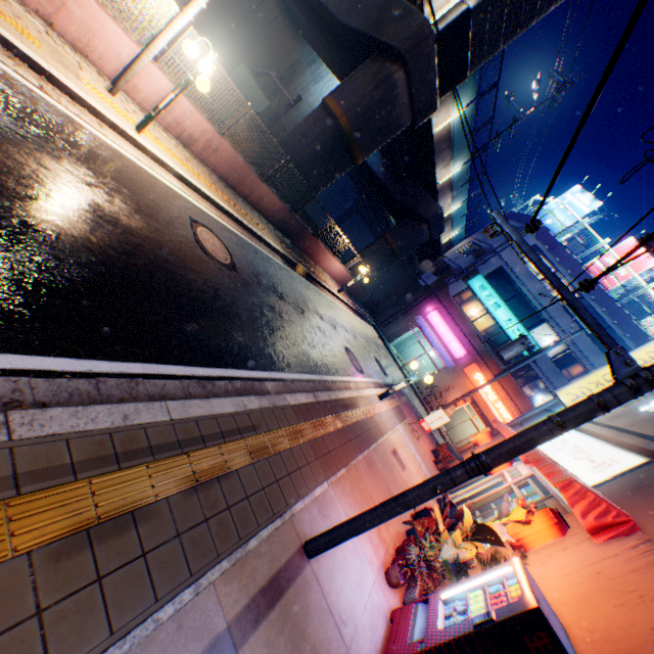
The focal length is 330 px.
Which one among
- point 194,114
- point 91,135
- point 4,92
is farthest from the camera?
point 194,114

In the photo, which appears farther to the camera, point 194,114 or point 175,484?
point 194,114

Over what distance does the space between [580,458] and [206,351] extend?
10.6 m

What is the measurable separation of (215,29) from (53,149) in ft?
57.7

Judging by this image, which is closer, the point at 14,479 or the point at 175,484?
the point at 14,479

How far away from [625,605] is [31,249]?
26.4 feet

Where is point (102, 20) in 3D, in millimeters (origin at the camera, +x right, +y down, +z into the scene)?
(-4603, -6281, 6711)

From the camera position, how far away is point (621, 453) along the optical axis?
8.32 metres

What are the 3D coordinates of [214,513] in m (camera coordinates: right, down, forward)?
(-1.12, 1.85, 3.25)

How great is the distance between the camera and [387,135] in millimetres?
15477

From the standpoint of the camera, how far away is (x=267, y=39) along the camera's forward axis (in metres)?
18.3

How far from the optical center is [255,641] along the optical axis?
9.39ft

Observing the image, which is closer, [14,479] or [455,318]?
[14,479]

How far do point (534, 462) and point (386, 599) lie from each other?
4397mm

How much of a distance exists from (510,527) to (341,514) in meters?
2.98

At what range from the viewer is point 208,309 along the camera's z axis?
5941 millimetres

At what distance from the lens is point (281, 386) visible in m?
6.61

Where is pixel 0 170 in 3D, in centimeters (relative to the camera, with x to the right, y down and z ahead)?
(-371, -178, 371)

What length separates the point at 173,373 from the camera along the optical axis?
421cm

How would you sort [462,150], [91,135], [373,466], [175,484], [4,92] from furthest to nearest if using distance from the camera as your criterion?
[462,150]
[373,466]
[91,135]
[4,92]
[175,484]

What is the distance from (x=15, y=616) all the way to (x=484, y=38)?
779 inches

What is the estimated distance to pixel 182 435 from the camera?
347cm

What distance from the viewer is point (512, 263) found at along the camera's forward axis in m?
27.0
